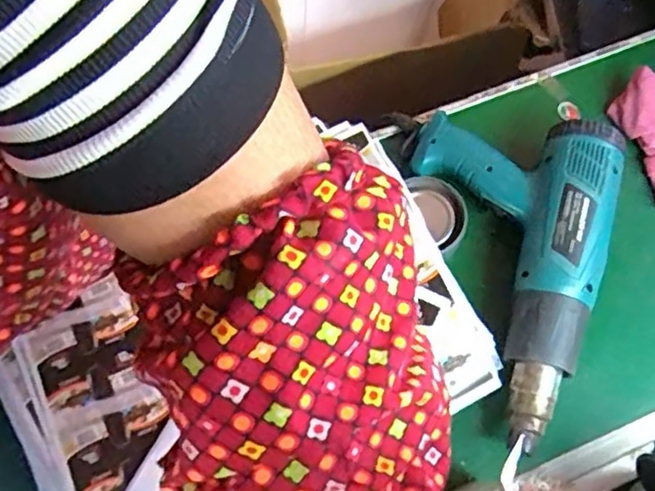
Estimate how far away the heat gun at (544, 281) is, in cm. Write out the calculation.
Edge pixels: (551, 129), (538, 440)
Real size ≈ 26.0 cm
Size in pixels = √((551 - 538)² + (440 - 129)²) = 311 px
Focal length ≈ 640 px
Depth = focal length × real size / size in pixels = 640 × 26.0 / 311 = 53.5 cm
